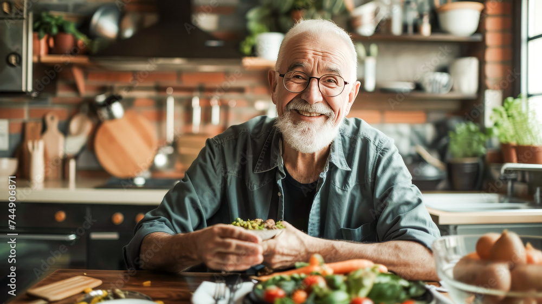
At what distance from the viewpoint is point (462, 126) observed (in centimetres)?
268

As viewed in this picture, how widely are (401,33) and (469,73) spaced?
52cm

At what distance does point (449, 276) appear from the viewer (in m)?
0.74

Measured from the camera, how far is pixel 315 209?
4.49ft

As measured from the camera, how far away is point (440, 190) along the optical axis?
8.67 ft

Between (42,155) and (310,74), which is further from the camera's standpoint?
(42,155)

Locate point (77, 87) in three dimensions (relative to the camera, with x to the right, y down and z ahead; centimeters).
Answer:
(-134, -45, 279)

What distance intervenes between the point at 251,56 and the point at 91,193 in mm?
1273

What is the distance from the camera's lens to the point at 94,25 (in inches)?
105

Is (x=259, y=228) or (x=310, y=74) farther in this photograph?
(x=310, y=74)

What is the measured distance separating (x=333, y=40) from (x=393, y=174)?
1.65ft

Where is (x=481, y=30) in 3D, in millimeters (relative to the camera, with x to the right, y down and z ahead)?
(1435, -828, 2744)

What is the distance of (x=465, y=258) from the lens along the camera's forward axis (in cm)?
74

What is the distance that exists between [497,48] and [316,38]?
6.24ft

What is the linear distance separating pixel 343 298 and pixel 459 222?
4.91ft

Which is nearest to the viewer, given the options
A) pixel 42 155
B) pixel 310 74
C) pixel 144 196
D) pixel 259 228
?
pixel 259 228

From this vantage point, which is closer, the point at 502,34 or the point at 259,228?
the point at 259,228

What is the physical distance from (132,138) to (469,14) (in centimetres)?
241

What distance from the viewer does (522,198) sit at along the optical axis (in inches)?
92.2

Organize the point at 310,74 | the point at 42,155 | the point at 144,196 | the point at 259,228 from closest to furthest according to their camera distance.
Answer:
the point at 259,228, the point at 310,74, the point at 144,196, the point at 42,155

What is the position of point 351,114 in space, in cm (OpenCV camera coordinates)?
(58, -27, 287)

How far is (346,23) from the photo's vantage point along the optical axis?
108 inches

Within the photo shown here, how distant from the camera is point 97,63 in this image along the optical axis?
2.61 m
